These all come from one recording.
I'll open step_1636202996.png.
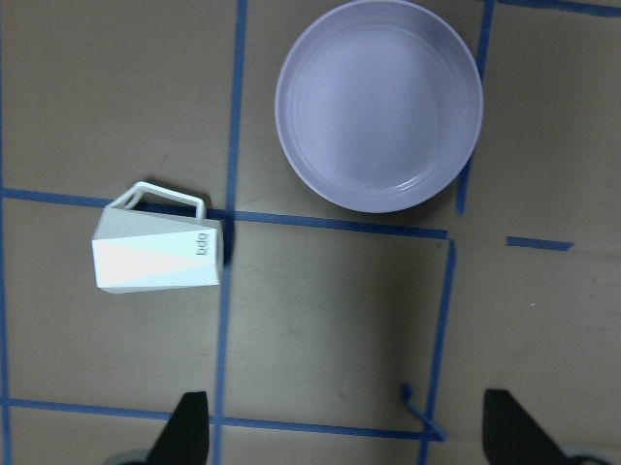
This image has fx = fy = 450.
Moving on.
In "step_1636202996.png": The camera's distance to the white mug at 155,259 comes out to 41 centimeters.
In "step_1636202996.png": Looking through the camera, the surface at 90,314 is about 49 centimeters away.
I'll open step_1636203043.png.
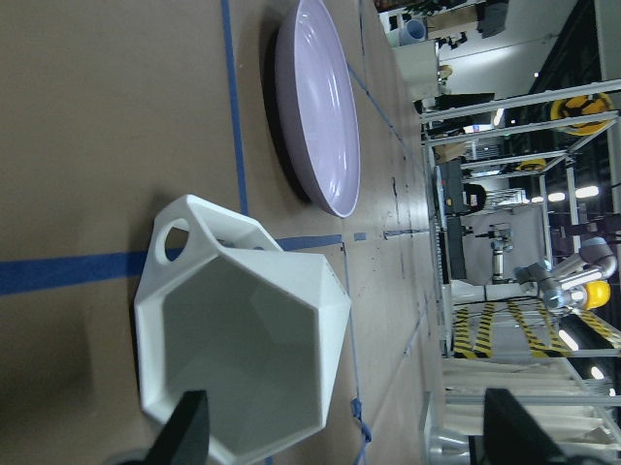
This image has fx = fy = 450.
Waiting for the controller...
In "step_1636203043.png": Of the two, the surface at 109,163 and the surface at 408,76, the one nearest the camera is the surface at 109,163.
